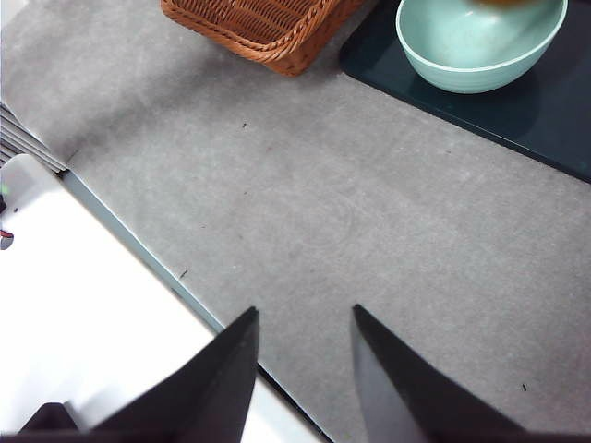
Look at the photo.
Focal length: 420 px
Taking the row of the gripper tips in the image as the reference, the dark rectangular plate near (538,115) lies above it.
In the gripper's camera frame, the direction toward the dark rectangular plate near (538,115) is up.
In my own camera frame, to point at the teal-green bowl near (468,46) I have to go up.
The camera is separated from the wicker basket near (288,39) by 36 centimeters.
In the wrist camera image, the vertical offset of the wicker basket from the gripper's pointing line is 9 centimeters up.
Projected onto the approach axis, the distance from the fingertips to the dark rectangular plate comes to 23 centimeters.
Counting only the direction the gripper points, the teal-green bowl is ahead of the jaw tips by 29 centimeters.
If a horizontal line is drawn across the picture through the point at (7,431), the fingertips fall above it.
